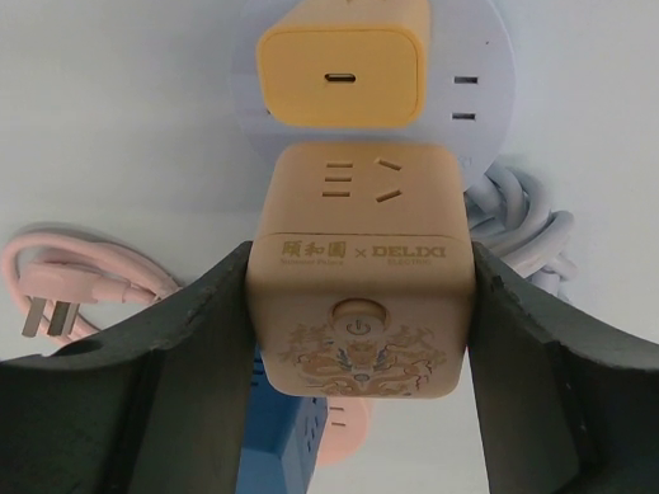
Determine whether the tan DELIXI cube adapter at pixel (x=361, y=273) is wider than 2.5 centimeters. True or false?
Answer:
True
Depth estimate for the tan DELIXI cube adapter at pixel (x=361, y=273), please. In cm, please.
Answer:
Approx. 11.8 centimeters
